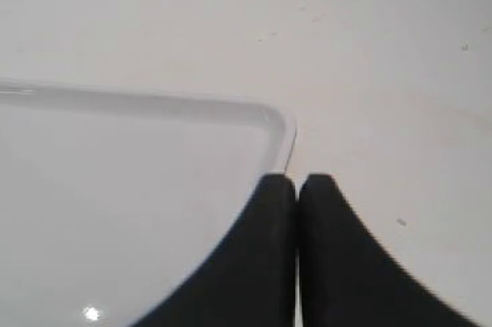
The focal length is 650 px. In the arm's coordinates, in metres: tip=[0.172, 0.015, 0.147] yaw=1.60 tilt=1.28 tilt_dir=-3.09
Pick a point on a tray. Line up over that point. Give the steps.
Tray: at (36, 214)
Going straight down, the gripper lands: below the picture
Gap right in the picture ≈ -0.147 m
Gap up in the picture ≈ 0.171 m
Picture right, in the arm's axes = (cos(yaw), sin(yaw)) = (cos(1.60), sin(1.60)) = (-0.029, 1.000)
Picture up, in the arm's axes = (-sin(yaw), cos(yaw)) = (-1.000, -0.029)
Move = gap right × picture right + gap up × picture up = -0.147 × (-0.029, 1.000) + 0.171 × (-1.000, -0.029) = (-0.167, -0.152) m
Goal = tip + move = (0.172, 0.015) + (-0.167, -0.152) = (0.005, -0.137) m
Distance to move = √((-0.167)² + (-0.152)²) = 0.226 m
Lined up already (within 0.02 m)? 0.226 ≥ 0.02, so no
